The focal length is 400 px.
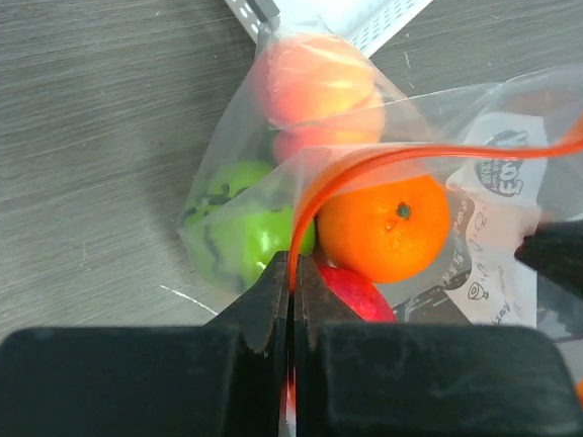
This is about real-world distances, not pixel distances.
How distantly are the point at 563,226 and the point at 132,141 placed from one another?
0.979 ft

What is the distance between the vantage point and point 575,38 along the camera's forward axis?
52.0 cm

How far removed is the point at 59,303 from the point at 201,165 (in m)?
0.16

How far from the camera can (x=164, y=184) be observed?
338 mm

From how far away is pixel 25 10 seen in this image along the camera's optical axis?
11.05 inches

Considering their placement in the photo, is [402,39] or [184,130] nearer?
[184,130]

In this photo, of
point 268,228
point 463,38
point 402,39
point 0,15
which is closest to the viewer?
point 268,228

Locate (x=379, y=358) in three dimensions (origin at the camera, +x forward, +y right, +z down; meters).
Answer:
(0.033, 0.007, 0.012)

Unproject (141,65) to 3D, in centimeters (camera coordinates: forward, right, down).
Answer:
(31.6, -12.0, -12.3)

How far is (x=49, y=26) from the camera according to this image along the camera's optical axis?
28.8cm

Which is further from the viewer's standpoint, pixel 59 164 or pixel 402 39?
pixel 402 39

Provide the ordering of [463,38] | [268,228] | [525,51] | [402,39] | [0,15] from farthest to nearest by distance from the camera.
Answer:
[525,51]
[463,38]
[402,39]
[0,15]
[268,228]

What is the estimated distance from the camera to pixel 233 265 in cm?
22.6

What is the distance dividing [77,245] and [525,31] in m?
0.55

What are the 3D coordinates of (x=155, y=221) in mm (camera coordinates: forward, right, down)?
(340, -116, 2)

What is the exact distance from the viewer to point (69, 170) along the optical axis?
0.31m

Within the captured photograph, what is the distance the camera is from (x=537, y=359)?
1.28 inches

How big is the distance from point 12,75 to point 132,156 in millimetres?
97

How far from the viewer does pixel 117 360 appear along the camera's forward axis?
0.108ft

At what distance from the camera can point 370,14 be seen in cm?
38.8

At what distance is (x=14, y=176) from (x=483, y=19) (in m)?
0.50

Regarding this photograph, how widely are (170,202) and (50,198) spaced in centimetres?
9.0
